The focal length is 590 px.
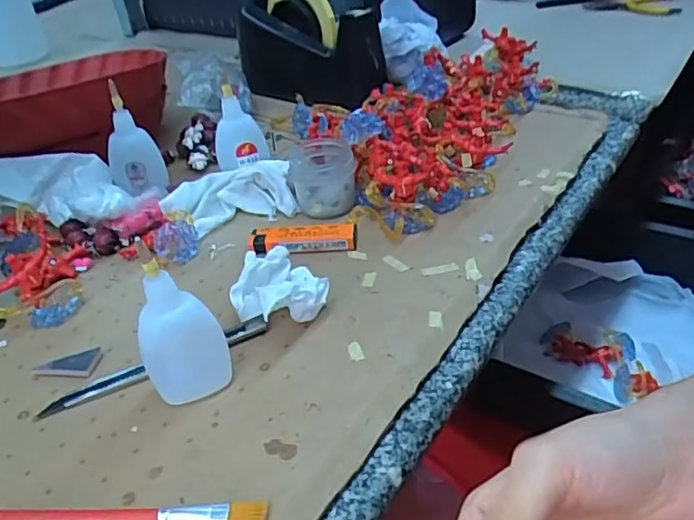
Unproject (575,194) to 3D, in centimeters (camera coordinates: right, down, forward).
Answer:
(19.0, -5.5, 49.2)

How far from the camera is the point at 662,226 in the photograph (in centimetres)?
70.8

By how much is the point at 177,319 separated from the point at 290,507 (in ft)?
0.363

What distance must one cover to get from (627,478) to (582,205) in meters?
0.300

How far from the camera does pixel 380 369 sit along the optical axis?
13.57 inches

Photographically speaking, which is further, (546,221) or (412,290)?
(546,221)

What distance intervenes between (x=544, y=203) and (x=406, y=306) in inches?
6.38

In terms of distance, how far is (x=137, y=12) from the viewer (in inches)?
44.42

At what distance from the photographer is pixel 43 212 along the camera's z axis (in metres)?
0.525

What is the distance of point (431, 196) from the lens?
1.547 ft

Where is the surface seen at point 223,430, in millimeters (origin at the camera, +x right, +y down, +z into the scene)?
(-66, 92, 318)

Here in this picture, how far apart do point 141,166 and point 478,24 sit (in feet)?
1.782

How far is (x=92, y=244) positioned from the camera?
0.469 metres

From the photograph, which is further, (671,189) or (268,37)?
(671,189)

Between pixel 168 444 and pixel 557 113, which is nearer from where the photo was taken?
pixel 168 444

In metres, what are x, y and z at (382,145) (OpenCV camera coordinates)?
(0.029, -0.093, 0.478)

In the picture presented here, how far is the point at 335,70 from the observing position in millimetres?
687

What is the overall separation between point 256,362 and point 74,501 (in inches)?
4.64

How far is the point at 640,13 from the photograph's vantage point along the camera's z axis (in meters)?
0.842

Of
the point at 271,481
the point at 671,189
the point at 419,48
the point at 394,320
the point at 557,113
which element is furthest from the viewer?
the point at 671,189

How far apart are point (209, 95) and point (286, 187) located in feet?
0.845

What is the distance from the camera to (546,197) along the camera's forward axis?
1.552ft

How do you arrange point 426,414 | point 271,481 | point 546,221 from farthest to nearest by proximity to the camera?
point 546,221 > point 426,414 > point 271,481
